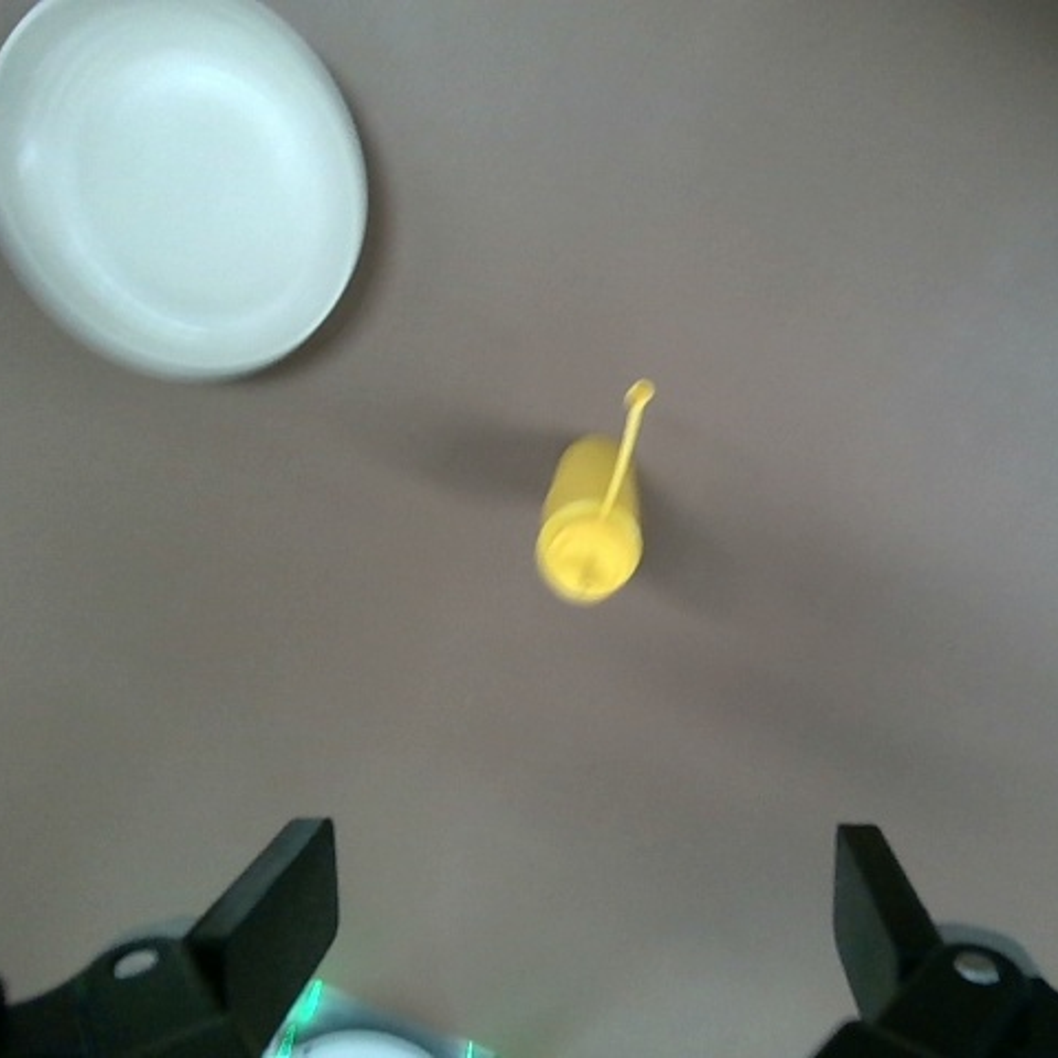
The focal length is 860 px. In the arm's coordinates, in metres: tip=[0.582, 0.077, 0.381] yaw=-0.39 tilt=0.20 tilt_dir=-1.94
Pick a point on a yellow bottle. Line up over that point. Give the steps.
Yellow bottle: at (591, 521)
Where the gripper would land: (617, 502)
Offset right in the image: about -0.012 m
Offset up in the image: about -0.007 m
Image right, in the arm's axes = (cos(yaw), sin(yaw)) = (cos(-0.39), sin(-0.39)) = (0.925, -0.380)
Image up, in the arm's axes = (-sin(yaw), cos(yaw)) = (0.380, 0.925)
Move = offset right * image right + offset up * image up = -0.012 * (0.925, -0.380) + (-0.007) * (0.380, 0.925) = (-0.014, -0.002) m
New position = tip + move = (0.582, 0.077) + (-0.014, -0.002) = (0.568, 0.075) m
Length of the move = sqrt((-0.014)^2 + (-0.002)^2) = 0.014 m
Lined up before moving (within 0.02 m)? 0.014 < 0.02, so yes
